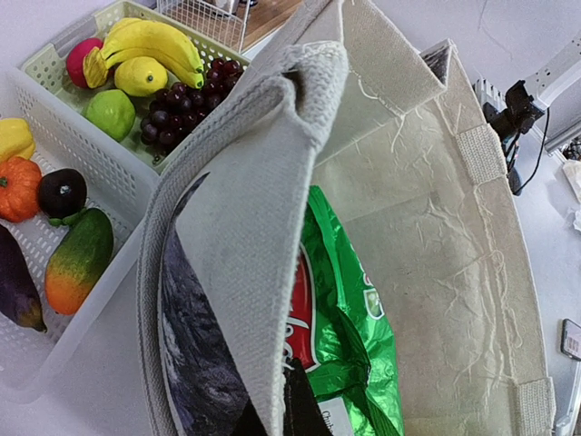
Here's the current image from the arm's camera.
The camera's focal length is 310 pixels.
- measured distance the spot at (x=470, y=114) to the tote at (x=436, y=272) (inches): 4.7
- depth of the tote at (x=436, y=272) (inches): 8.4
- distance between the spot at (x=91, y=240) and the spot at (x=79, y=190) (inches): 2.6
- camera range to the spot at (x=47, y=153) (inches): 13.3
- the spot at (x=91, y=240) range from camera (inches): 11.0
- distance from camera to the spot at (x=342, y=307) (inches): 5.1
- deeper object, the spot at (x=284, y=12) vs the spot at (x=470, y=114): spot at (x=284, y=12)
- further back: the spot at (x=545, y=207) or the spot at (x=79, y=190): spot at (x=545, y=207)
